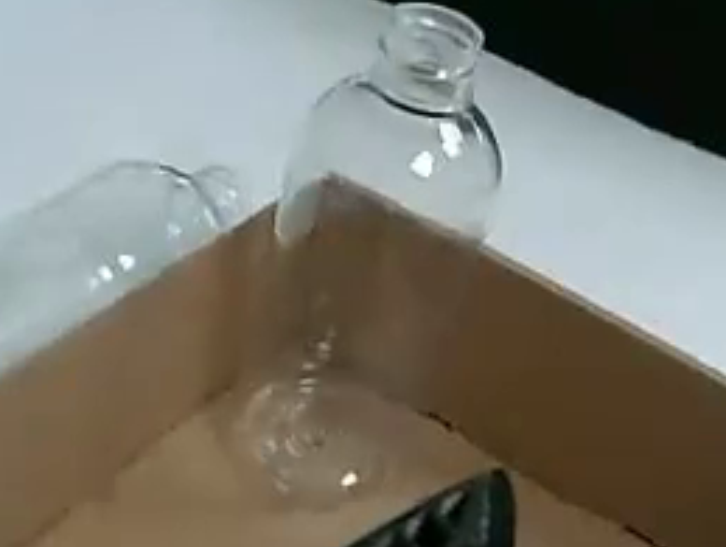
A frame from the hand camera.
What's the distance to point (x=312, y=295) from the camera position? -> 0.257 metres
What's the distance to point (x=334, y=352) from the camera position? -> 0.265 metres
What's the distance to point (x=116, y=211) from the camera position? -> 0.357 metres
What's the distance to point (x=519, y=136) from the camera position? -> 0.437 metres
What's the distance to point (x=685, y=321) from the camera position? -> 0.373 metres
